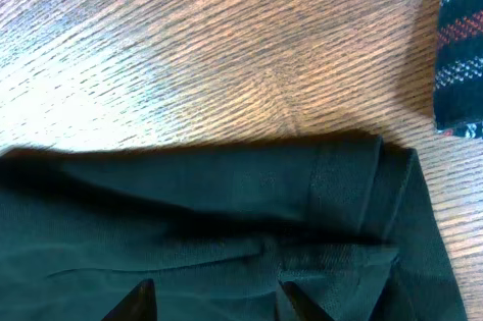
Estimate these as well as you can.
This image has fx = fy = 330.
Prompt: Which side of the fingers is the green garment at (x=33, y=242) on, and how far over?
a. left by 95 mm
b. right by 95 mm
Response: a

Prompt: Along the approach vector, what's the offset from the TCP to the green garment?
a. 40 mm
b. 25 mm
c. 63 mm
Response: c

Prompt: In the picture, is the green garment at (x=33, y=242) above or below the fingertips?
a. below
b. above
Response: b

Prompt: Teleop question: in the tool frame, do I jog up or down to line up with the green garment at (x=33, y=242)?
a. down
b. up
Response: a

